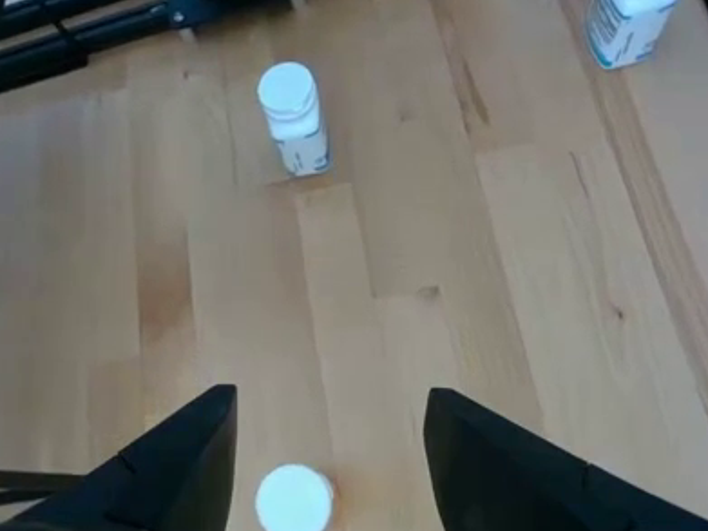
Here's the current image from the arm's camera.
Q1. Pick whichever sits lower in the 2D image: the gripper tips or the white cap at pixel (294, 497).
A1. the white cap at pixel (294, 497)

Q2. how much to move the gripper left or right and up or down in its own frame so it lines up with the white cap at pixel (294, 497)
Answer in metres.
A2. 0.003m to the left / 0.163m down

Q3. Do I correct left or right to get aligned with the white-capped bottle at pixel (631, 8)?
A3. right

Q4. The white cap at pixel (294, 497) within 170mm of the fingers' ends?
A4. no

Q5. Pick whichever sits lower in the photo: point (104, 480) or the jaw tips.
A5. point (104, 480)

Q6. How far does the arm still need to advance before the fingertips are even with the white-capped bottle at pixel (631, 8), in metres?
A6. 0.340m

